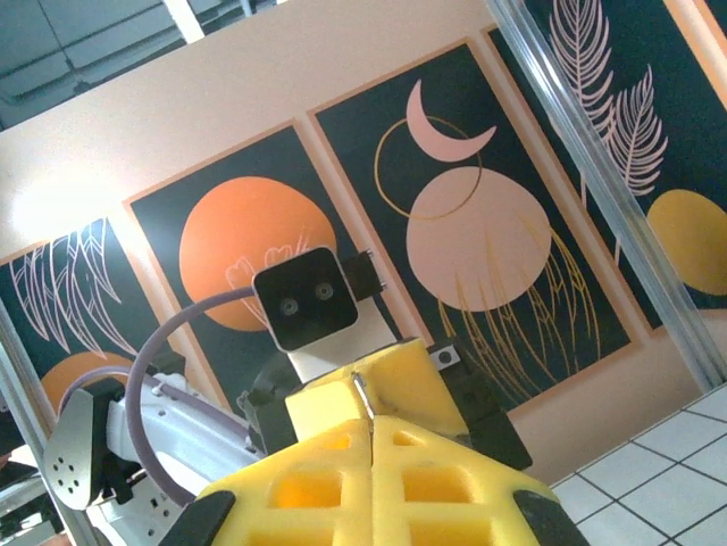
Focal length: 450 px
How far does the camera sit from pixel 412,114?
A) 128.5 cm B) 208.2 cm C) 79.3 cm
C
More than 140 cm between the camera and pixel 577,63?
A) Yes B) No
B
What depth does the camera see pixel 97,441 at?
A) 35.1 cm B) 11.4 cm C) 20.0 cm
A
